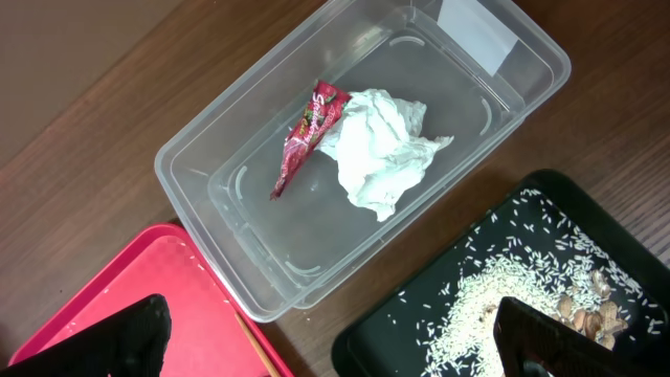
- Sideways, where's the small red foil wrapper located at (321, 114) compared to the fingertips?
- Left: 1.3 cm.
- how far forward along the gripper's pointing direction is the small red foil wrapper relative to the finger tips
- Around 28.3 cm.
